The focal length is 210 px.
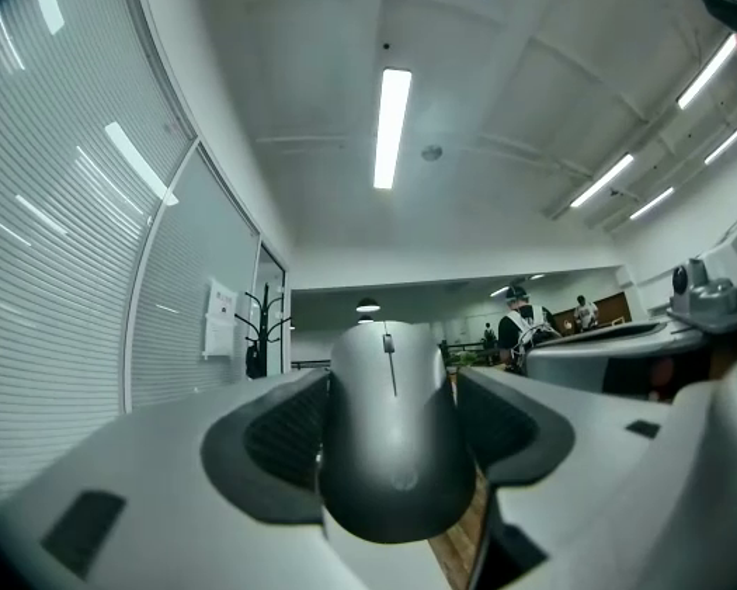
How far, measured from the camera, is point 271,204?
213.4 centimetres

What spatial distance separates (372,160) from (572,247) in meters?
4.609

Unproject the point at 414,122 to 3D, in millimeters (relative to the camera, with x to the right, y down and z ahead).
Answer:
(514, -2029, 1969)

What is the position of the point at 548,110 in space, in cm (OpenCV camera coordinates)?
(226.5, -231.1, 149.9)

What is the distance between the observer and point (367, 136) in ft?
7.016

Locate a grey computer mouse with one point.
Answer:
(388, 451)

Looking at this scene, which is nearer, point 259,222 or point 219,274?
point 219,274

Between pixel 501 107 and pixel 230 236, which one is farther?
pixel 501 107

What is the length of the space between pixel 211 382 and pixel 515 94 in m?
3.867

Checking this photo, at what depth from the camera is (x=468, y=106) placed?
169.2cm

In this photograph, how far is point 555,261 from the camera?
324.8 cm

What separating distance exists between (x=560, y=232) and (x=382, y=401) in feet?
18.201

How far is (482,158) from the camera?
7.957ft

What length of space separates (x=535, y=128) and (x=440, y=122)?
1.434m

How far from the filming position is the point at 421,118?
1911mm

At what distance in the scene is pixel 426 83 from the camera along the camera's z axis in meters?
1.491

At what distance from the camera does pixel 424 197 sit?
3251mm

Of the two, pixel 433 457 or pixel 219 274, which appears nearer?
pixel 433 457
